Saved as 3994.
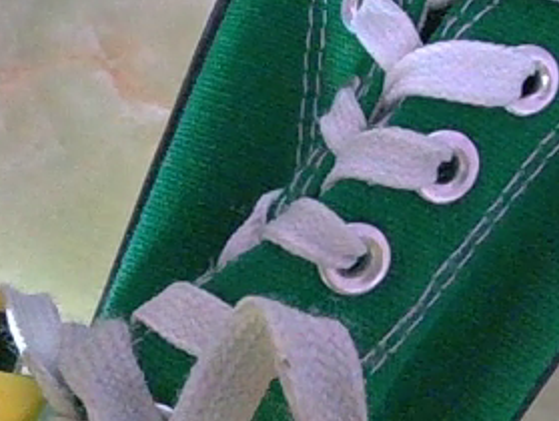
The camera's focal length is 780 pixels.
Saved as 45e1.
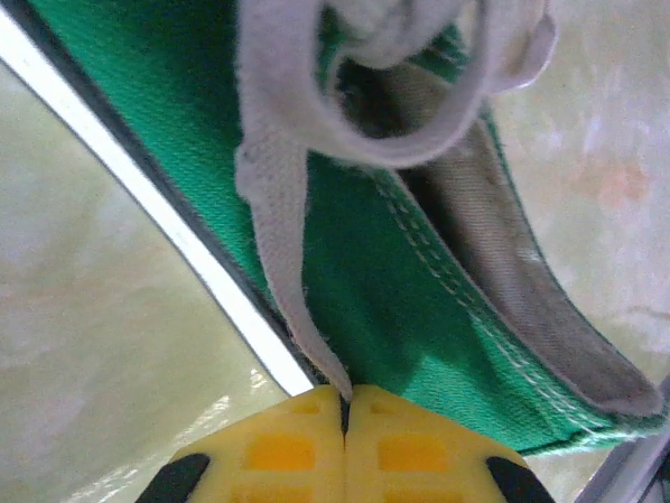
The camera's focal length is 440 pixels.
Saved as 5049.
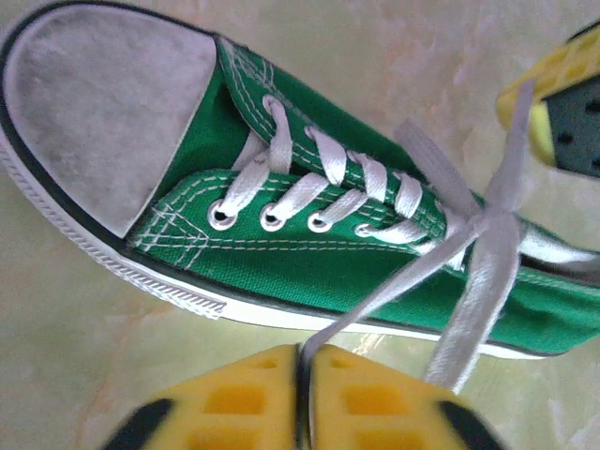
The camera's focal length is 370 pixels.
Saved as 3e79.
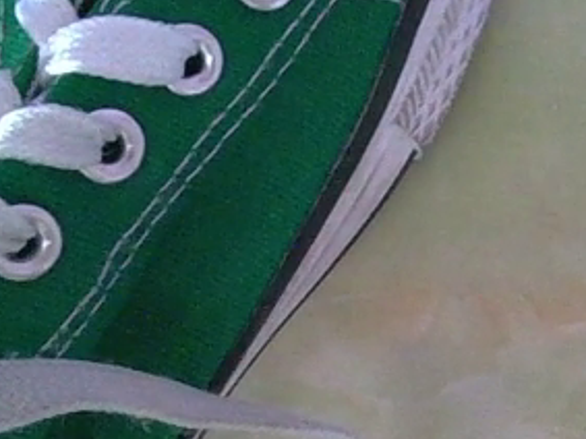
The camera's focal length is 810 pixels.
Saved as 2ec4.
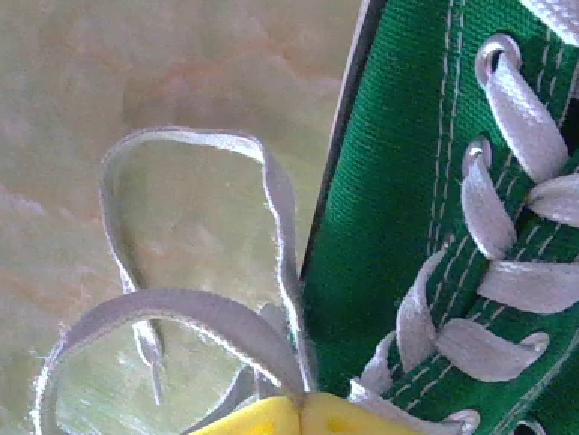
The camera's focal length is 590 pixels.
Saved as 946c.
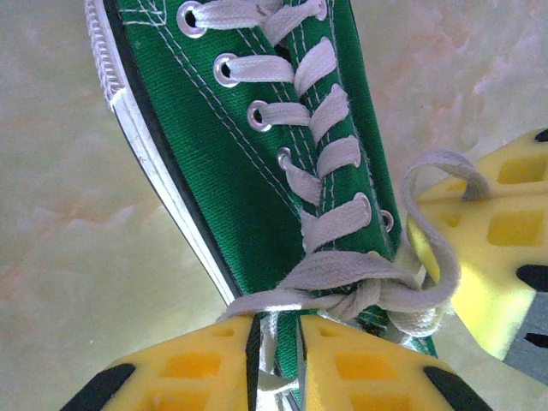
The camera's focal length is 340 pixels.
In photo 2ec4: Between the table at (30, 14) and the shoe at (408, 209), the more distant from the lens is the table.
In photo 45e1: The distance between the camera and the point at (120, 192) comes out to 0.094 m.
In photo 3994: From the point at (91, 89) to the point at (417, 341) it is 0.101 m.
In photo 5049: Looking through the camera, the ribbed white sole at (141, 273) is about 0.103 m away.
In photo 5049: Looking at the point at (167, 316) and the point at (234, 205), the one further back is the point at (167, 316).
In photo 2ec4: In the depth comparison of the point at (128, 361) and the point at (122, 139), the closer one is the point at (122, 139).
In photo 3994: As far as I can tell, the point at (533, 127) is 0.106 m from the camera.
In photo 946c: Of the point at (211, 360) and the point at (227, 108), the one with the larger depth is the point at (227, 108).
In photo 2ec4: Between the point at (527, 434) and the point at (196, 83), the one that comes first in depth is the point at (527, 434).
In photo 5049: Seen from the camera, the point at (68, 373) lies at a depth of 0.117 m.
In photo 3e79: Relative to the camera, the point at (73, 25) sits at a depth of 0.112 m.
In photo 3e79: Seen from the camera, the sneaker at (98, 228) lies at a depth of 0.110 m.
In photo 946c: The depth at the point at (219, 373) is 0.063 m.
